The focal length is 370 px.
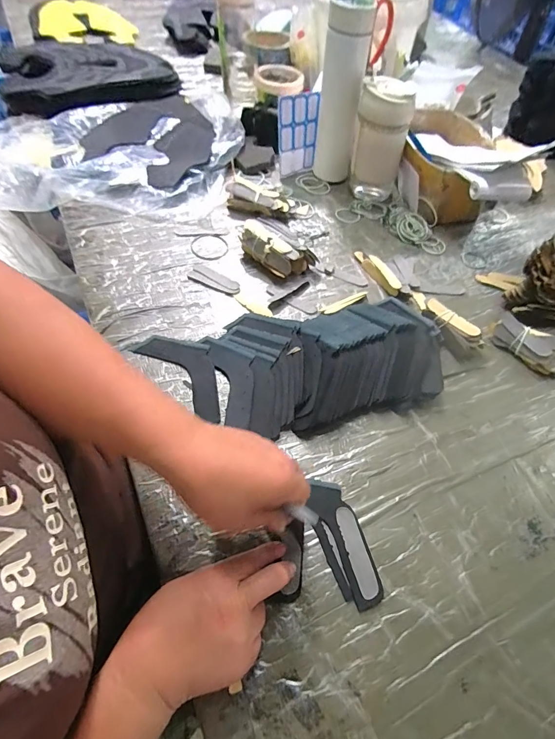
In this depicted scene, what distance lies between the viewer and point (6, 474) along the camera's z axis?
0.700 feet

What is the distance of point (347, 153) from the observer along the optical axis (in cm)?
70.3

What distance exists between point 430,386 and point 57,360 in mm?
355

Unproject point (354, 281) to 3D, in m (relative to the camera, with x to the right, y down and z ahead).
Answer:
(0.120, -0.127, 0.567)

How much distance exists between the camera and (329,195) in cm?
69.8

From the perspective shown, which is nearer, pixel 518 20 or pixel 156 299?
pixel 156 299

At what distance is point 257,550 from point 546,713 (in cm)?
26.3

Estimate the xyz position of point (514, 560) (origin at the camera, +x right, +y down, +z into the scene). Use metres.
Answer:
(0.226, 0.183, 0.316)

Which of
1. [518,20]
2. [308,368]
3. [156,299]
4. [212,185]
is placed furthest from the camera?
[518,20]

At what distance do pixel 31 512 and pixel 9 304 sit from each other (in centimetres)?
13.9

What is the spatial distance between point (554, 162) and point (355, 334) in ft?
2.269

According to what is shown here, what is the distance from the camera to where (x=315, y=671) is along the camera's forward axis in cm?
27.0

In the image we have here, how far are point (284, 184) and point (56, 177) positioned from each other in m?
0.362

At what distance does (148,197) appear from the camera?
64.3 centimetres

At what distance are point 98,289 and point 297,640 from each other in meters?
0.482

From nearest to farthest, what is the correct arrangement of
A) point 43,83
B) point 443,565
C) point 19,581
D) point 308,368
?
point 19,581, point 443,565, point 308,368, point 43,83

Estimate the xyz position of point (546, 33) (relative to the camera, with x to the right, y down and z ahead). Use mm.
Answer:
(794, -969, 1138)

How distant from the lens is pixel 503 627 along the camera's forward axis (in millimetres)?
282

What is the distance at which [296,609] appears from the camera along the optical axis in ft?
0.981

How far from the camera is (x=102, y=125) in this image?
748mm

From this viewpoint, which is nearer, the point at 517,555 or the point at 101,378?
the point at 101,378

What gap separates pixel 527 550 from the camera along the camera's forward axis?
32.1 cm

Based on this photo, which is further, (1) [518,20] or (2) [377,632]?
(1) [518,20]
